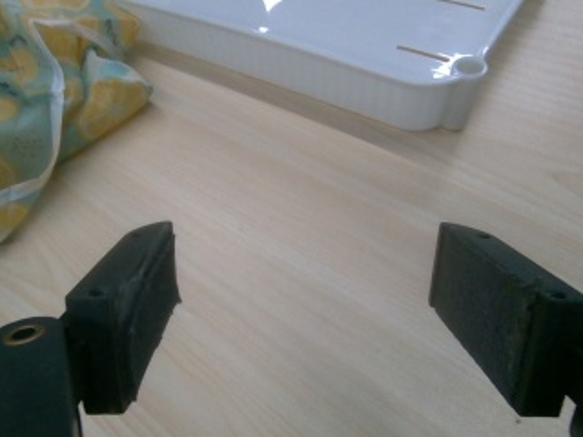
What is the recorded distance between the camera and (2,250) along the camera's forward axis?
0.702 feet

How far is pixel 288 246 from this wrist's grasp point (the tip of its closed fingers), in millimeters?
88

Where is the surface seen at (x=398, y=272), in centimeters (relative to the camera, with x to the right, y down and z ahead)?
(4.9, 2.5, 18.8)

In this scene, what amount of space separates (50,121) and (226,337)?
0.16 metres

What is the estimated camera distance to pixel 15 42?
222mm

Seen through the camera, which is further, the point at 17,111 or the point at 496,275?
the point at 17,111

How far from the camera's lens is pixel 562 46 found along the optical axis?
266 mm

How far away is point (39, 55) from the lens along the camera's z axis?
22.1cm

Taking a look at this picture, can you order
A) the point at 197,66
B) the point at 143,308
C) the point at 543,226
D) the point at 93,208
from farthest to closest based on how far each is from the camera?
the point at 197,66 > the point at 93,208 > the point at 543,226 > the point at 143,308

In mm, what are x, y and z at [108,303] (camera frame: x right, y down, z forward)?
(-30, 14, 64)

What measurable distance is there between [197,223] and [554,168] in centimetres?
18.9

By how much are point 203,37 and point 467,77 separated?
17.0 centimetres

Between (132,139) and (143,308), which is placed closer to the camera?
(143,308)

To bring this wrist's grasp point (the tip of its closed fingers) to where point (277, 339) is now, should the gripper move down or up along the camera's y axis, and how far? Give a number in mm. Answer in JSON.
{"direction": "down", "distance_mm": 47}

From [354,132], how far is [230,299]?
0.404ft

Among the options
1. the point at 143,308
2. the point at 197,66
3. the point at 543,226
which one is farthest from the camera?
the point at 197,66

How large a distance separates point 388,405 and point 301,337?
43 mm

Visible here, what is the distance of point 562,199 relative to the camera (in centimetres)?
20.2

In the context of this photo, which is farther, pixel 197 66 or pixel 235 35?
pixel 197 66

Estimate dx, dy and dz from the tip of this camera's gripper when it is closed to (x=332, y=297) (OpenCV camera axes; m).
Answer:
(0.017, 0.030, 0.071)

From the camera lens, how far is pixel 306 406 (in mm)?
159

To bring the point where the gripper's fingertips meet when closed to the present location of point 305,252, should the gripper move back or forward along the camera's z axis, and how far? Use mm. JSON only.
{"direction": "forward", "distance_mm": 85}

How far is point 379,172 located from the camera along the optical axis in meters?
0.22

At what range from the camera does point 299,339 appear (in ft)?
0.57

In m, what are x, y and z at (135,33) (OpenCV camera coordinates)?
(-0.114, -0.135, 0.282)

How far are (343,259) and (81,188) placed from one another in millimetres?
163

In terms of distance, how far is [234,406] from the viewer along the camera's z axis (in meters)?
0.16
